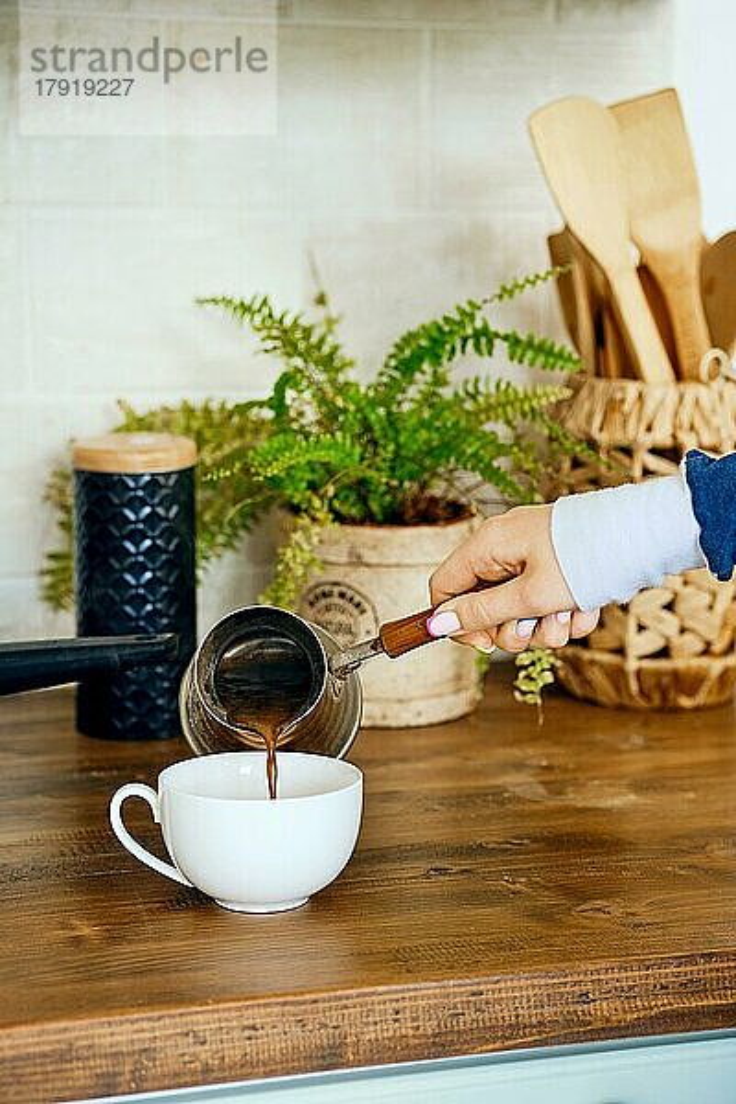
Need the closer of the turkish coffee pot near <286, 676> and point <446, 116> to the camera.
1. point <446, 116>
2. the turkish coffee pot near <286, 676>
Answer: 2.
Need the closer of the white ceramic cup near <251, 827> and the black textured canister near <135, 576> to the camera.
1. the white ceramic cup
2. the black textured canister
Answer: 1.
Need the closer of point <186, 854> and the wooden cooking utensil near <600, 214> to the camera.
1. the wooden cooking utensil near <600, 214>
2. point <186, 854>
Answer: 2.
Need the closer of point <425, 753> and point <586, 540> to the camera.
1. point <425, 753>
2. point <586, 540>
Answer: 2.
